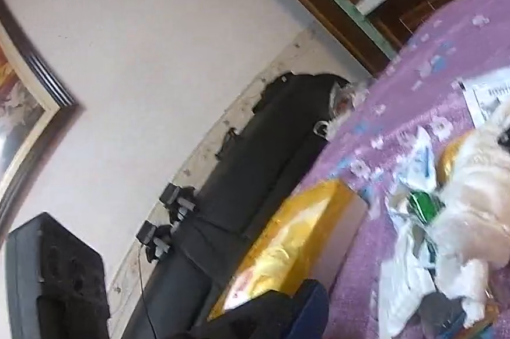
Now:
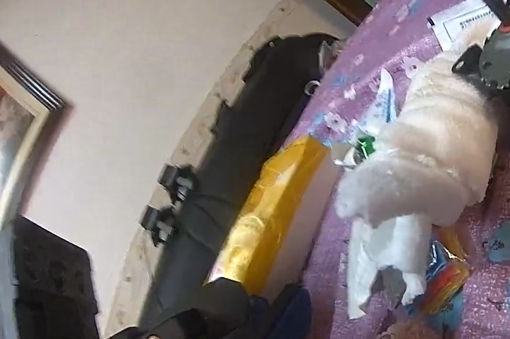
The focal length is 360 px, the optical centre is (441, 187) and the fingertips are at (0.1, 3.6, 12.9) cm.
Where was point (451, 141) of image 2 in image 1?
[502, 202]
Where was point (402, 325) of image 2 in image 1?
out of view
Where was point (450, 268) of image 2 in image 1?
[488, 305]
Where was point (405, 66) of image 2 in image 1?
[433, 125]
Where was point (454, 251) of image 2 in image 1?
[489, 292]
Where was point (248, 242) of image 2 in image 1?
[275, 272]
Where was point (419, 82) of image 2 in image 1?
[468, 149]
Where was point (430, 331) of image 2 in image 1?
out of view
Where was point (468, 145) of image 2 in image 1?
out of view
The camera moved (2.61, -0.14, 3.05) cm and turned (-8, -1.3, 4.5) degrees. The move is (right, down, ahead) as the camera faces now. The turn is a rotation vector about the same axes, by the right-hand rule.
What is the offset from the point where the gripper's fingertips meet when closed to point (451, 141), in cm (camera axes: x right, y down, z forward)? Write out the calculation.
In image 1: (502, 202)
Lens distortion: small
Corrected for the turn = (502, 202) rotated by (8, 1.3, -4.5) degrees = (510, 146)
Parallax in x = 510 - 451 = 59 px
Pixels from centre = 510 - 441 = 69 px
Depth = (focal length * move right - pixels from centre * move ahead) / parallax = (360 * 2.61 - 69 * 3.05) / 59 = (939.6 - 210.45) / 59 = 729.15 / 59 = 12.4 cm
Right of the camera = (x - centre x) * depth / focal length = (451 - 441) * 12.4 / 360 = 0.3 cm
Down from the camera = (y - centre y) * depth / focal length = (141 - 187) * 12.4 / 360 = -1.6 cm
From the fingertips = (right, down, depth) - fingertips = (0.3, -1.6, 12.4) - (0.1, 3.6, 12.9) = (0.2, -5.2, -0.5) cm
Between the fingers? no
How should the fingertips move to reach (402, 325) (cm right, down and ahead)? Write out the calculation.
In image 1: out of view, so can't triangulate
Estimated depth ~ 14.4 cm
Right of the camera ~ -1.7 cm
Down from the camera ~ 5.9 cm
From the fingertips = (right, down, depth) - fingertips = (-1.7, 5.9, 14.4) - (0.1, 3.6, 12.9) = (-1.8, 2.3, 1.5) cm
Between the fingers? no
